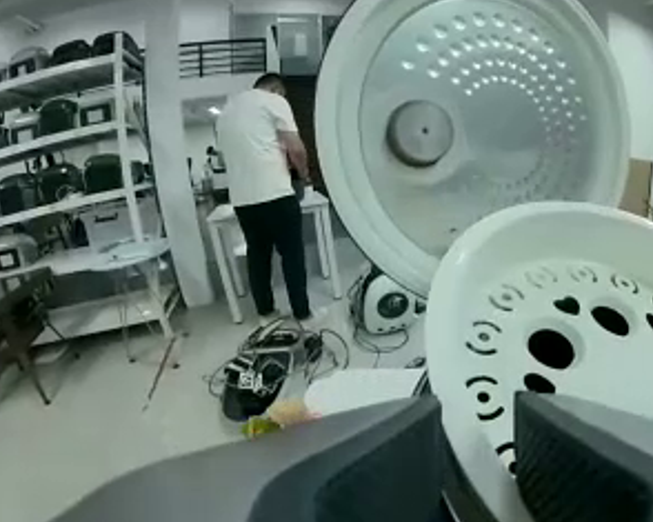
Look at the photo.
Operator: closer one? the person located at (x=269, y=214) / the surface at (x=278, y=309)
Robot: The person located at (x=269, y=214).
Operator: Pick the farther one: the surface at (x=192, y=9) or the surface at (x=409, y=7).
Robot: The surface at (x=192, y=9).
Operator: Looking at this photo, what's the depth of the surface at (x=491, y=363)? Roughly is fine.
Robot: 12 cm.
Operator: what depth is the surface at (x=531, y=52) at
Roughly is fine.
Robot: 19 cm.
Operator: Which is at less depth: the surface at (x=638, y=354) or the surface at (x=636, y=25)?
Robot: The surface at (x=638, y=354).
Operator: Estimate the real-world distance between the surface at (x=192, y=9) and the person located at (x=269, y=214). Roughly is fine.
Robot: 607 cm.
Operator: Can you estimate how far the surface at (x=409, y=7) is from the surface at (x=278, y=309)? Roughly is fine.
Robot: 247 cm.
